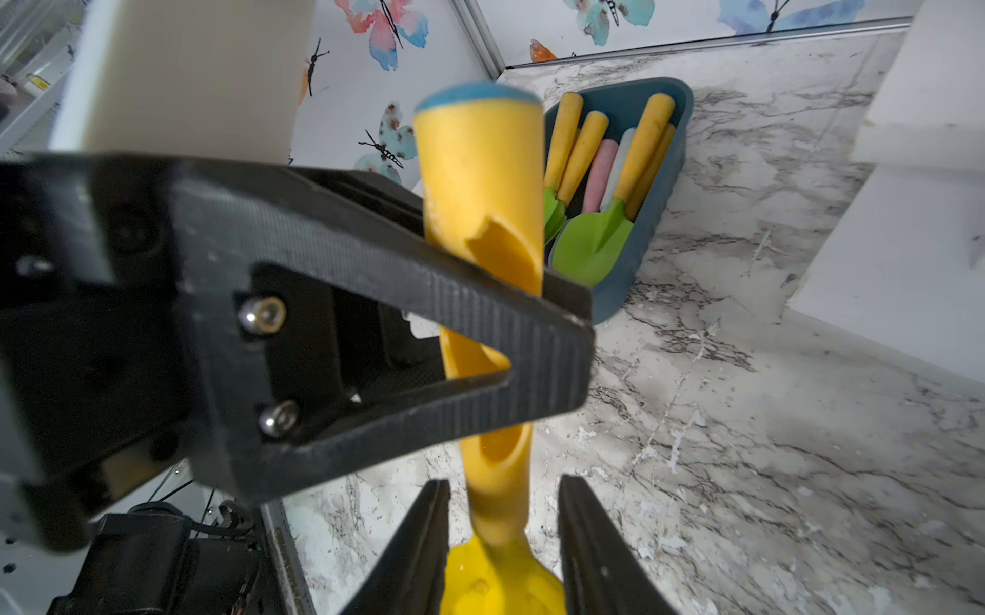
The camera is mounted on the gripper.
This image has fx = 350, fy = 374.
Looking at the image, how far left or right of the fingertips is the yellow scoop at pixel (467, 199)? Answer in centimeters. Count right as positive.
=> -0.5
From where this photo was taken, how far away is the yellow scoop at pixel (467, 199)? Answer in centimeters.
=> 6.0
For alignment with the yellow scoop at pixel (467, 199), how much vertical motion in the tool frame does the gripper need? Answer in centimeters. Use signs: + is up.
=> 7.6
